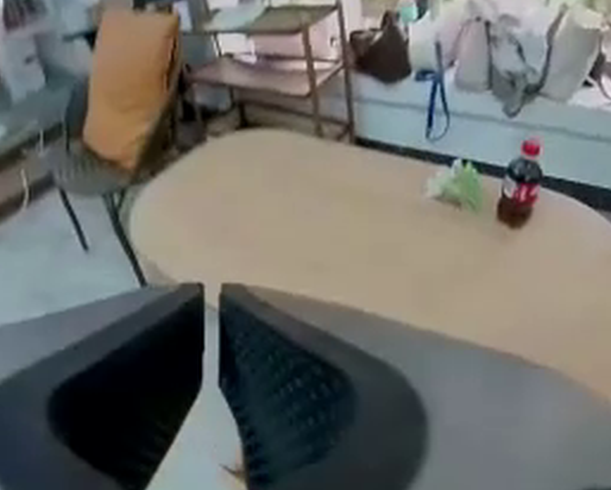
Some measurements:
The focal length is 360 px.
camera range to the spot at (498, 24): 97.2 cm.
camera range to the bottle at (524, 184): 58.6 cm.
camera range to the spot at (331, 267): 65.1 cm.
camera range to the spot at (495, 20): 96.6 cm.
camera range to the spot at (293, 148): 90.2 cm.
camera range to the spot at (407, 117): 135.0 cm.
